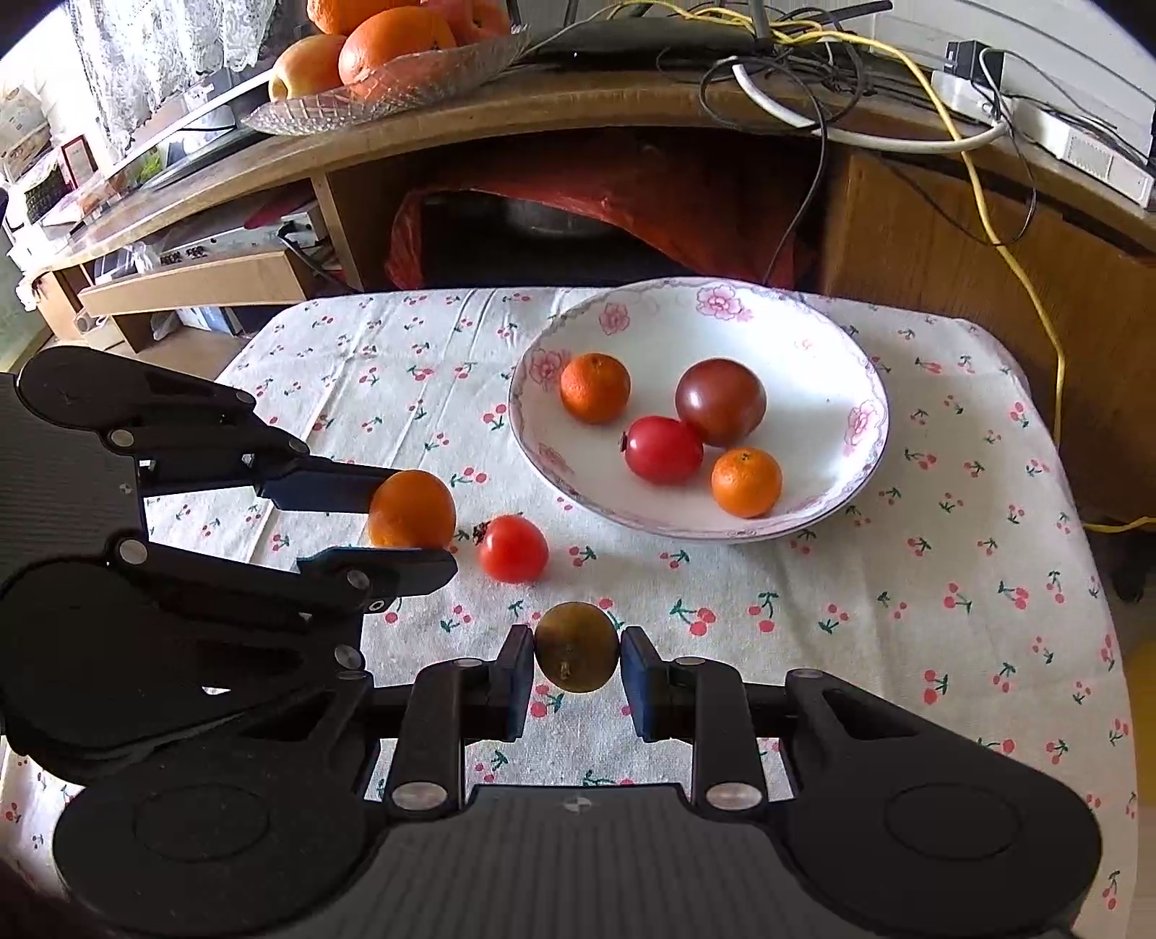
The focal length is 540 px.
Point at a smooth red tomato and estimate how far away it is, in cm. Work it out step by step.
Pixel: (664, 448)
Opposite edges: (622, 443), (702, 460)
Size in the image = sqrt((702 - 622)^2 + (460 - 443)^2) = 82 px
Physical size: about 3.5 cm
Depth = focal length * physical size / size in the image = 540 * 3.5 / 82 = 23.0 cm
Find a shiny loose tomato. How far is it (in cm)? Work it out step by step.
Pixel: (513, 548)
Opposite edges: (477, 549), (548, 549)
Size in the image = 548 - 477 = 71 px
Physical size: about 2.8 cm
Depth = focal length * physical size / size in the image = 540 * 2.8 / 71 = 21.3 cm
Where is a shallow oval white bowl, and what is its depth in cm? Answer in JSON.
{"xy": [795, 325], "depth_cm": 26.6}
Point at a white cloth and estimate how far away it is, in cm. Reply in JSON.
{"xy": [902, 620], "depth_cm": 18.9}
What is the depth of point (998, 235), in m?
0.219
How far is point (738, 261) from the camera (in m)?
0.399
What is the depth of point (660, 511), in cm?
22.5
